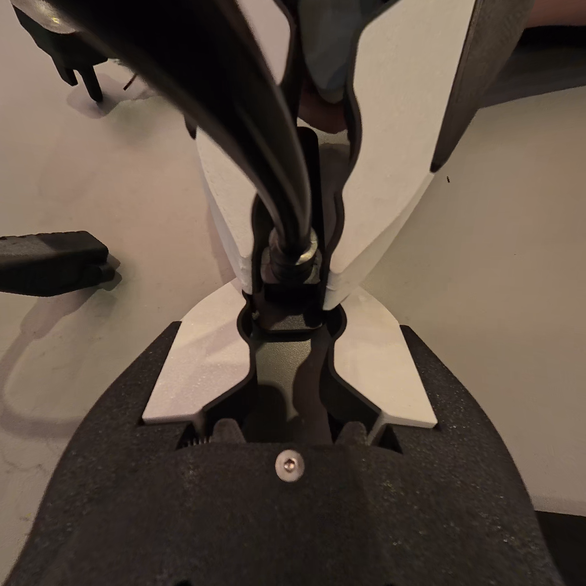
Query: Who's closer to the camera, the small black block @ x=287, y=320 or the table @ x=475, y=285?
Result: That would be the small black block.
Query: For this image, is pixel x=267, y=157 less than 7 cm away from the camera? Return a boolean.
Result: true
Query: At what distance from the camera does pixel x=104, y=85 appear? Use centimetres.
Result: Its depth is about 17.9 cm.
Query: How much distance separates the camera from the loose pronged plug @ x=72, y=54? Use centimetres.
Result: Estimated at 14.1 cm.
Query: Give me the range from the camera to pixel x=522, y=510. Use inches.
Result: Around 1.9 in.
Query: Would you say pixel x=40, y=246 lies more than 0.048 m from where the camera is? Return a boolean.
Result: true
